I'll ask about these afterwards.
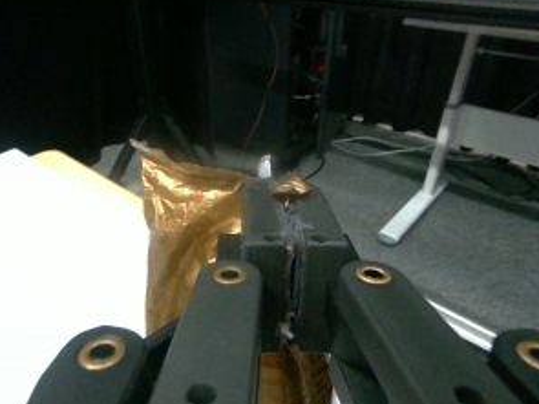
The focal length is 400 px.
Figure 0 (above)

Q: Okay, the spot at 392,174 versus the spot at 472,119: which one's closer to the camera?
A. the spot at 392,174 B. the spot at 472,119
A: B.
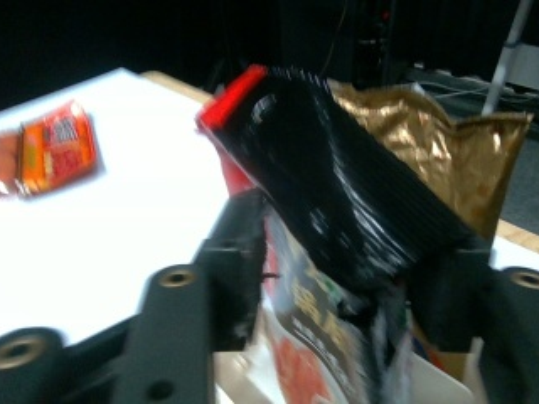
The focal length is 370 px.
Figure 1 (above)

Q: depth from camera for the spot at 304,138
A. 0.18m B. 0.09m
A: B.
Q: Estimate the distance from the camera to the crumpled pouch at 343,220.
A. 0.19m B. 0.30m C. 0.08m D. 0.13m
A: C.
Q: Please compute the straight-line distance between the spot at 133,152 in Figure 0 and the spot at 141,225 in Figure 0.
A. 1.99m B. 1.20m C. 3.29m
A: B.
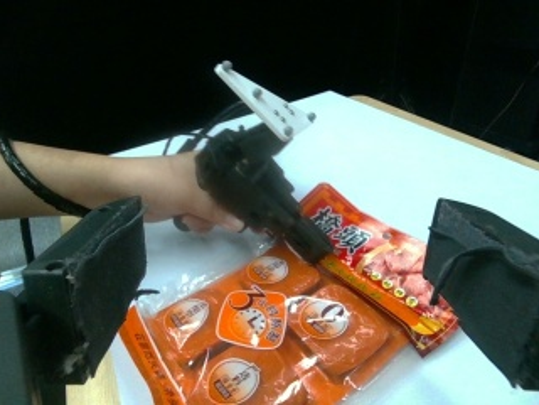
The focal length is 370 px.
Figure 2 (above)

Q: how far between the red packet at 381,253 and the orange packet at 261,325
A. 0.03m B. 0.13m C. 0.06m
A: B.
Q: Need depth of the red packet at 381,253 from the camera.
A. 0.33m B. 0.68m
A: A.
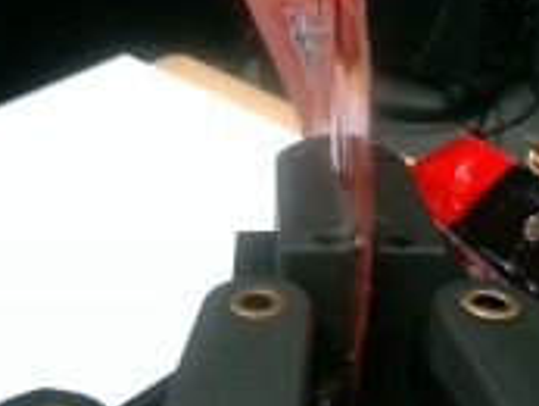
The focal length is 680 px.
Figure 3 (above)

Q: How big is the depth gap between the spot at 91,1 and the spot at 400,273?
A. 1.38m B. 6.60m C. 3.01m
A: A.
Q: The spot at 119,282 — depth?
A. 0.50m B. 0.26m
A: A.
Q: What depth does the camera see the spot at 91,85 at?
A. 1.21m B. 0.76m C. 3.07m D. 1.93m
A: B.
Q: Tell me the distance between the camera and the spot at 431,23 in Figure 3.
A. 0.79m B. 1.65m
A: B.
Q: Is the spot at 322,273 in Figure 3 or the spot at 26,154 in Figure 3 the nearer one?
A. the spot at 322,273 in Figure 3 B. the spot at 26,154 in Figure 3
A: A.
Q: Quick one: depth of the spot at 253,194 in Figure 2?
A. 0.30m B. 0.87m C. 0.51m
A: A.
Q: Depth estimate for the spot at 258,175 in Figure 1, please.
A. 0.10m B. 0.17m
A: A.
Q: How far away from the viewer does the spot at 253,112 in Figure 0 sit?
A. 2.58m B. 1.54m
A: B.
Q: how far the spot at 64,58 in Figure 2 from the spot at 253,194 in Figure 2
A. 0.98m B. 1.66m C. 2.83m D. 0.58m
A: A.
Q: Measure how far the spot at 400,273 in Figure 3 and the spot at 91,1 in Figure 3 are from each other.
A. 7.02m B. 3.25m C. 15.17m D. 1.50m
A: D.
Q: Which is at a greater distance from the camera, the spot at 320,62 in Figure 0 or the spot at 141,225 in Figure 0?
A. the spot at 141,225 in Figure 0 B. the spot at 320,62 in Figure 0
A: B.
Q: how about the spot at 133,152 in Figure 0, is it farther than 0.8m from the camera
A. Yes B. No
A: A.
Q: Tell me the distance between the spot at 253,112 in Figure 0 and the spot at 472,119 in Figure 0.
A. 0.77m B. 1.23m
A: A.
